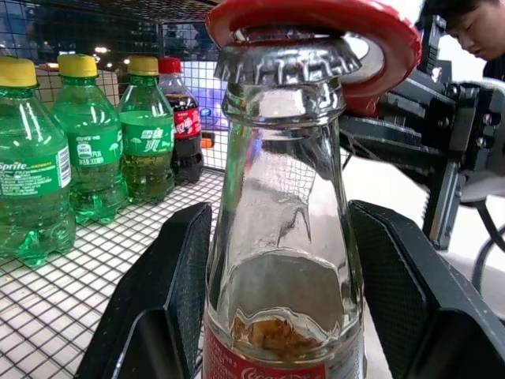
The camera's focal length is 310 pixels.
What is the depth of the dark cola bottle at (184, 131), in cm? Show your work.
Actual size ~ 16.1 cm
Edges: (173, 58), (192, 183)
Apparent size = sqrt((192 - 173)**2 + (183 - 58)**2) = 126 px
Distance from the camera = focal length * actual size / apparent size = 310 * 16.1 / 126 = 39.6 cm
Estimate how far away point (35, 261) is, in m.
0.258
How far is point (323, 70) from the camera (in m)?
0.066
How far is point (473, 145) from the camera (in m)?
0.129
